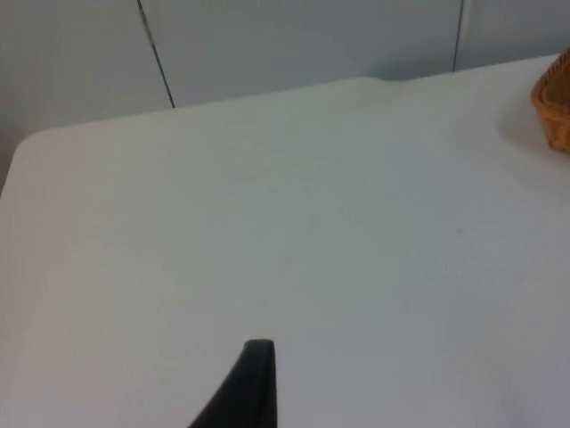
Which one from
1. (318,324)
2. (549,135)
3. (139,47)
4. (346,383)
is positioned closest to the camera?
(346,383)

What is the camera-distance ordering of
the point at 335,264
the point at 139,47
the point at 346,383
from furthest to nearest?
the point at 139,47 → the point at 335,264 → the point at 346,383

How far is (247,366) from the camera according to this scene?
9.7 cm

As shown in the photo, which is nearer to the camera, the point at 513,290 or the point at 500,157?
the point at 513,290

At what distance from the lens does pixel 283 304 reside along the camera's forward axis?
513mm

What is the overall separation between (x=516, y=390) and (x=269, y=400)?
1.356ft

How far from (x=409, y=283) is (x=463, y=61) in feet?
1.310

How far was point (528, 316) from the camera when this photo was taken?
0.481m

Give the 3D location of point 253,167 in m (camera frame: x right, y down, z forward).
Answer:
(-0.042, -0.067, 0.649)

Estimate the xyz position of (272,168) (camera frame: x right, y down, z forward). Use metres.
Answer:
(-0.019, -0.065, 0.644)

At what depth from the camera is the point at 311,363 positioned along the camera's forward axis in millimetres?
470

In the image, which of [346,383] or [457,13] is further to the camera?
[457,13]

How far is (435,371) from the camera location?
1.493ft

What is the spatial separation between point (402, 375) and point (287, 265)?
156mm

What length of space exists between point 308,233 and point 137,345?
0.658 ft

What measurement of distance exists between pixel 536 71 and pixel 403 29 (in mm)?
183

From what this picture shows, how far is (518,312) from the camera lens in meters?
0.485

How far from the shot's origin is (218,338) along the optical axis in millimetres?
495

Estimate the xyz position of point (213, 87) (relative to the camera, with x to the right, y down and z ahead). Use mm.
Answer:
(-101, -183, 736)

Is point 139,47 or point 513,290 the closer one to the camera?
point 513,290

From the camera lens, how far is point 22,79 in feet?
2.249

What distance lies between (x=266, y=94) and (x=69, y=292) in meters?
0.367

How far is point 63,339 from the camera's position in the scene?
51.0 centimetres
